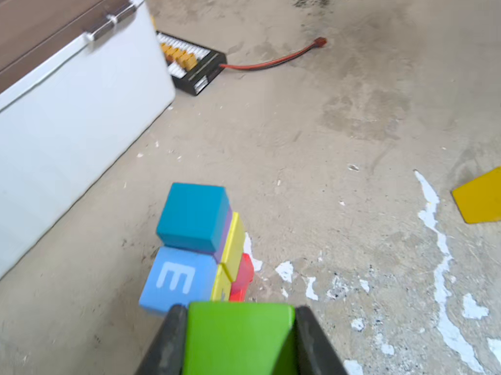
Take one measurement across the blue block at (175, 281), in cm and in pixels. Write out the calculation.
True size ≈ 3.3 cm
Edge pixels: (148, 275), (212, 291)
Size in the image = √((212 − 148)² + (291 − 275)²) = 66 px
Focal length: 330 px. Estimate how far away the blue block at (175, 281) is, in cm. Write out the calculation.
Distance from the camera = focal length × true size / size in the image = 330 × 3.3 / 66 = 16.5 cm
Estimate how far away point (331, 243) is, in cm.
26.7
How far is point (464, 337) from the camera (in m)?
0.21
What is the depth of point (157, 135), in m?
0.38
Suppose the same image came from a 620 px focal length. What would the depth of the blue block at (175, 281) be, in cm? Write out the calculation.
Distance from the camera = focal length × true size / size in the image = 620 × 3.3 / 66 = 31.0 cm
